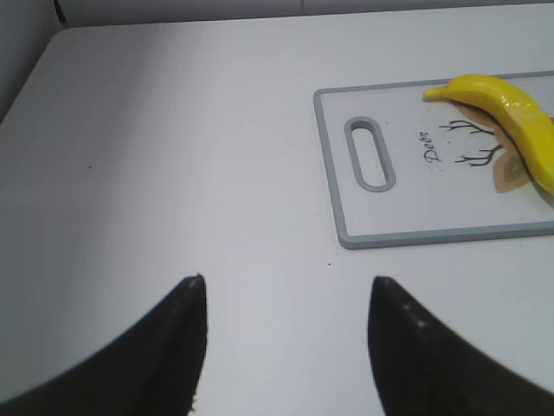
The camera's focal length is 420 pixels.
Comparing the spot at (x=390, y=230) with the slot handle at (x=370, y=153), the nearer to the camera is the spot at (x=390, y=230).
The real-world distance between the slot handle at (x=370, y=153) and the cutting board at (x=346, y=182) is approximately 5 cm.
A string stretched from the spot at (x=390, y=230) to the spot at (x=263, y=166) would measure 15 cm.
Comparing the spot at (x=441, y=315) and the cutting board at (x=346, y=182), the smaller distance from the camera belongs to the spot at (x=441, y=315).
The straight-line distance between the spot at (x=38, y=83) and the spot at (x=222, y=346) is 46 cm.
The photo places the spot at (x=263, y=166) at a depth of 46 cm.
